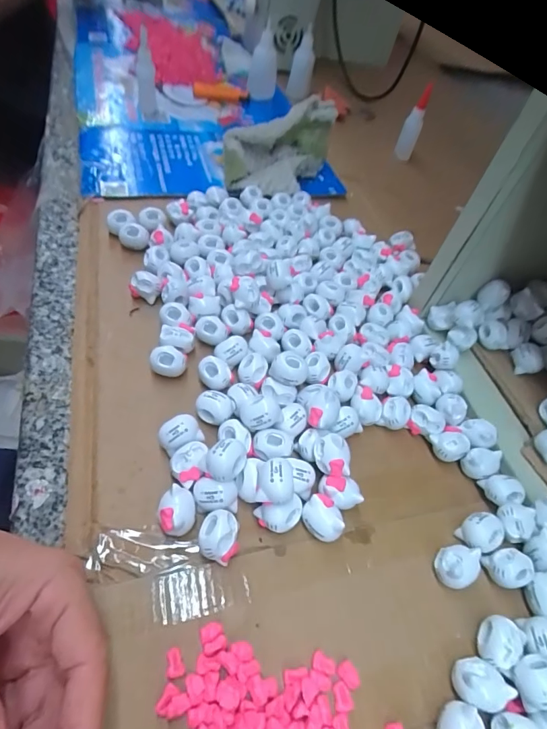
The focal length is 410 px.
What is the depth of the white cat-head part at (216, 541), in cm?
23.0
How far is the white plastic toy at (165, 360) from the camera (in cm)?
29.5
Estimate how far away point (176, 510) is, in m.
0.23
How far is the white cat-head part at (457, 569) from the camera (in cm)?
24.1
